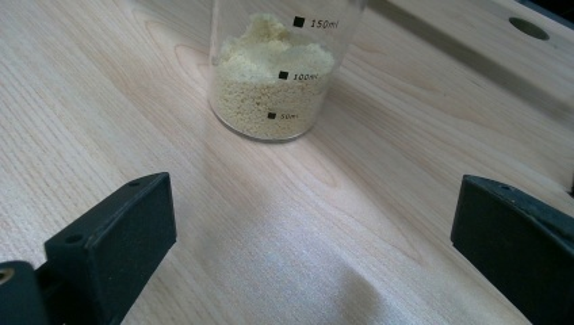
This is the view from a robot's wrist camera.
<question>Distance between the surface at (479, 38) and the surface at (324, 282) please
Round it. Reply in plain English.</question>
<answer>Approximately 31 cm.</answer>
<question>Which lies at the greater depth: the surface at (389, 192) or the surface at (479, 38)? Reply in plain English.</question>
<answer>Probably the surface at (479, 38).</answer>
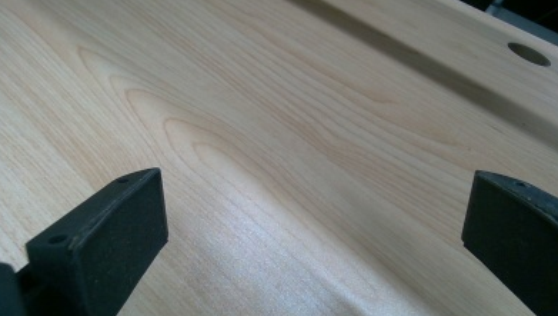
<question>Distance between the surface at (201, 286) and the surface at (491, 226) please
Round it. Reply in plain English.</question>
<answer>Approximately 9 cm.</answer>
<question>Which lies at the greater depth: the surface at (491, 226) or the surface at (201, 286)? Reply in plain English.</question>
<answer>Probably the surface at (201, 286).</answer>
